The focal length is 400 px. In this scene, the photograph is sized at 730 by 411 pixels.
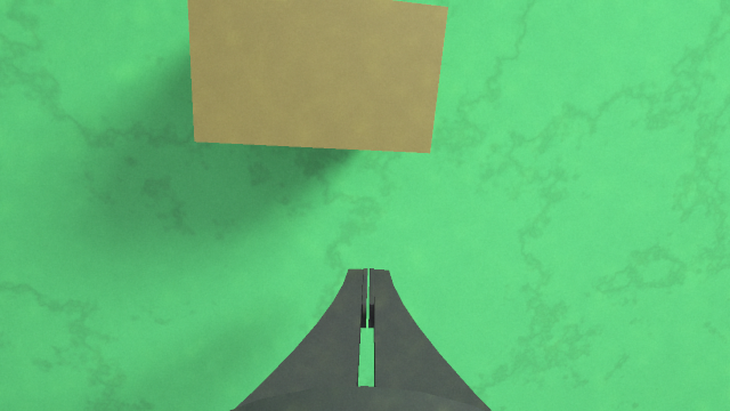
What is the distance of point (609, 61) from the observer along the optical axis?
0.539 feet

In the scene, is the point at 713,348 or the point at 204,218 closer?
the point at 204,218

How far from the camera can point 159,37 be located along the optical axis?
0.444 feet

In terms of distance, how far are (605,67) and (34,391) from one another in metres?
0.272

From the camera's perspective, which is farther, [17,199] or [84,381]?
[84,381]

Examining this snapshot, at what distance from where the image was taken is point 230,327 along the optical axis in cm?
17.2

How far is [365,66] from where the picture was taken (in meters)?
0.096

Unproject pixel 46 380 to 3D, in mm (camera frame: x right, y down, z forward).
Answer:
(-132, 73, 166)

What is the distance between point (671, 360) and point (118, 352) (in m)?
0.281

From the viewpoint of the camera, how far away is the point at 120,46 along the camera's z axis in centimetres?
13.4

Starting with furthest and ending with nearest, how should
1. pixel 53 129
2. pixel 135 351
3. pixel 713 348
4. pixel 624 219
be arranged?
pixel 713 348
pixel 624 219
pixel 135 351
pixel 53 129

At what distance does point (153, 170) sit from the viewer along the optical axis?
14.8 centimetres

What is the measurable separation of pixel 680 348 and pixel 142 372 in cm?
27.5

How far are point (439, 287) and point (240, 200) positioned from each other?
9.6 cm

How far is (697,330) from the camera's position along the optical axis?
0.219 meters

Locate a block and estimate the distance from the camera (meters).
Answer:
[316,72], 0.094 meters

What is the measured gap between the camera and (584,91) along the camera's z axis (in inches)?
6.55

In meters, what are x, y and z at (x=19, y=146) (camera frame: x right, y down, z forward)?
(-0.120, -0.020, 0.139)
